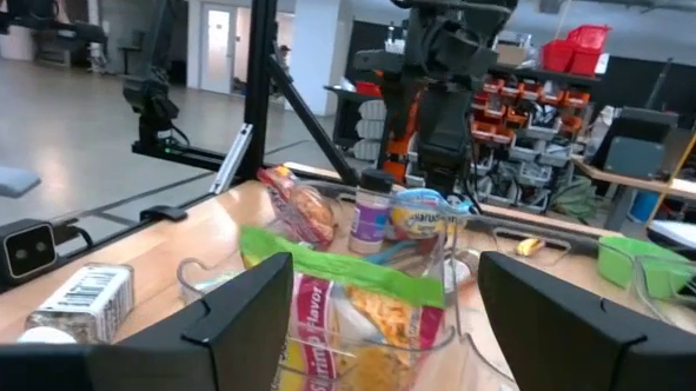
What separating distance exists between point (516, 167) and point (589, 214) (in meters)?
1.965

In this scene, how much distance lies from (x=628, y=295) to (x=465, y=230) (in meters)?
0.246

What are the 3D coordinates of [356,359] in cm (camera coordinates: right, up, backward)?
(0.4, -8.6, -19.7)

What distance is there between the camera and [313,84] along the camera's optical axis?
209.85 inches

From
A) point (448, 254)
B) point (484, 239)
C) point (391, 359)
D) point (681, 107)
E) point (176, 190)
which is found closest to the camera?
point (391, 359)

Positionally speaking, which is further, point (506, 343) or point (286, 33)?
point (286, 33)

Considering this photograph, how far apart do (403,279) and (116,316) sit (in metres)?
0.248

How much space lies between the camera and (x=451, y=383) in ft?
1.028

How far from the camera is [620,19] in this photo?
169.32 inches

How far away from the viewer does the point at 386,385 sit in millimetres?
200

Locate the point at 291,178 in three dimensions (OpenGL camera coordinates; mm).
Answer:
(-73, 22, -496)

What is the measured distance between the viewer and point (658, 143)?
1874 mm

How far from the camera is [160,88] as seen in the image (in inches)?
30.57

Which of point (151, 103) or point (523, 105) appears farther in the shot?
point (523, 105)

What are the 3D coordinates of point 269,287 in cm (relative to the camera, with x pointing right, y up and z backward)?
(-1.7, -2.0, -8.2)

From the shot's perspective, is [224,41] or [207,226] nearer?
[207,226]

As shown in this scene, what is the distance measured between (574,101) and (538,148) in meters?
0.288

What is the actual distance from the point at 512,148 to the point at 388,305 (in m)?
2.128

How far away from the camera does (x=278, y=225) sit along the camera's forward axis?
528 millimetres

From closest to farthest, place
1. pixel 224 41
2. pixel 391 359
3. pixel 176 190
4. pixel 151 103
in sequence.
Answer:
pixel 391 359 → pixel 151 103 → pixel 176 190 → pixel 224 41

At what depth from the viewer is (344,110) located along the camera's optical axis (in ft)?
13.495

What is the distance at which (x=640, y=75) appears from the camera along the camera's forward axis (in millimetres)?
4288

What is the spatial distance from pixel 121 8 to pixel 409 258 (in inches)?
233.86
